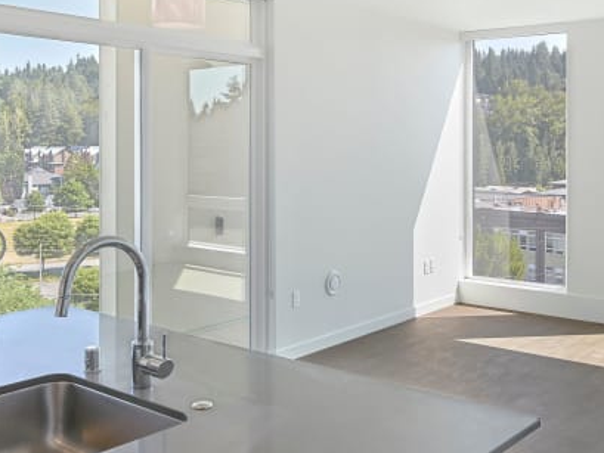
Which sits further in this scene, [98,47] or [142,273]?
[98,47]

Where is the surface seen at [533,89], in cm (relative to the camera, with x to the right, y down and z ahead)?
(204, -120, 748)

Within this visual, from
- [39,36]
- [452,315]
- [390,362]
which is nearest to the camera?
[39,36]

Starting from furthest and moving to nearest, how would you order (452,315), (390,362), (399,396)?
1. (452,315)
2. (390,362)
3. (399,396)

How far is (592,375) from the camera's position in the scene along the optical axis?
17.4 feet

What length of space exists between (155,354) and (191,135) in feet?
10.3

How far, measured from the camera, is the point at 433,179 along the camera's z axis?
24.4 feet

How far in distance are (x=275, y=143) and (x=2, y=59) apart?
1907 mm

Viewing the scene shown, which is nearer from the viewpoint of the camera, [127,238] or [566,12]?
[127,238]

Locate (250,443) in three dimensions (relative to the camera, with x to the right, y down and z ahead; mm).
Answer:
(-99, 420, 1623)

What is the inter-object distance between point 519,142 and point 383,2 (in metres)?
2.10

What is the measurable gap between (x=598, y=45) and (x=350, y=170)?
239 centimetres

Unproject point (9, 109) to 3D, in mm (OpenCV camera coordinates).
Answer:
(-1415, -558, 4280)

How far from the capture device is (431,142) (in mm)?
7382

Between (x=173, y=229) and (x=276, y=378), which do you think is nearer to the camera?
(x=276, y=378)

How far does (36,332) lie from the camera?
101 inches

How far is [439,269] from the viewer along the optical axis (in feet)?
24.8

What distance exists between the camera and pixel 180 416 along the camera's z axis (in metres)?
1.79

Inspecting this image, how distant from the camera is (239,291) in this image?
5.58 meters

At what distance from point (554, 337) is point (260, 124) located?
9.24 feet

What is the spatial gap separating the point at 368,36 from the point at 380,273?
183 cm

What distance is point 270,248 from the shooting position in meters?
5.66

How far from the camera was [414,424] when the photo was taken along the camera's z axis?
1.71m
